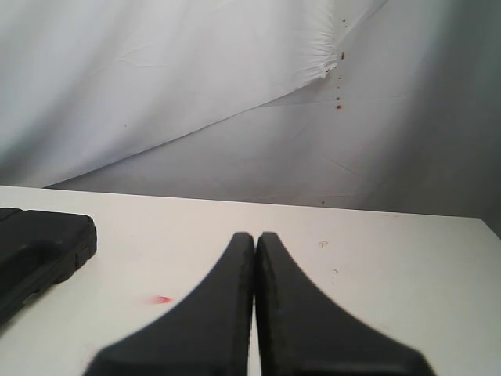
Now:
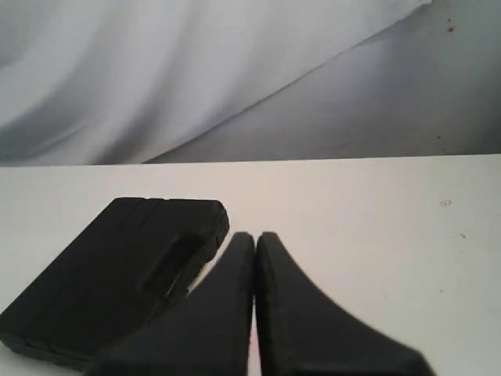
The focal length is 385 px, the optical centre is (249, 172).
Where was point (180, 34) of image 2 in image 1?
[90, 62]
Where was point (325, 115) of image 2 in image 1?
[225, 168]
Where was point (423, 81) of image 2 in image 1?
[315, 149]
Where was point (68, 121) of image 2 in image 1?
out of view
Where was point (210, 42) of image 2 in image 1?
[120, 76]
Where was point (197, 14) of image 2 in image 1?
[112, 46]
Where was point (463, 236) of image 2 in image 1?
[335, 272]
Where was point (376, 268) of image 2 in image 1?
hidden
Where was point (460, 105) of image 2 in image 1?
[345, 175]
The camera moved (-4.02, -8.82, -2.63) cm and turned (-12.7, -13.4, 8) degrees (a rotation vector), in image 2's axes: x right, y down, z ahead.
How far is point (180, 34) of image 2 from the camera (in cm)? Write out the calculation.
Match in image 1: (90, 62)
Lens distortion: small
Corrected for the turn = (90, 62) rotated by (12.7, 13.4, -8) degrees = (160, -8)
Parallax in y = -8 - 34 = -42 px
Pixels from centre = -8 - 172 = -180 px
Depth = (focal length * move down - pixels from centre * move ahead) / parallax = (385 * (-8.82) - (-180) * (-2.63)) / (-42) = (-3395.7 - 473.4) / (-42) = -3869.1 / (-42) = 92.1 cm
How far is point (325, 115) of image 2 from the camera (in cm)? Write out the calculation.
Match in image 1: (225, 168)
Lens distortion: small
Corrected for the turn = (225, 168) rotated by (12.7, 13.4, -8) degrees = (310, 77)
Parallax in y = 77 - 115 = -38 px
Pixels from centre = 77 - 172 = -95 px
Depth = (focal length * move down - pixels from centre * move ahead) / parallax = (385 * (-8.82) - (-95) * (-2.63)) / (-38) = (-3395.7 - 249.85) / (-38) = -3645.55 / (-38) = 95.9 cm
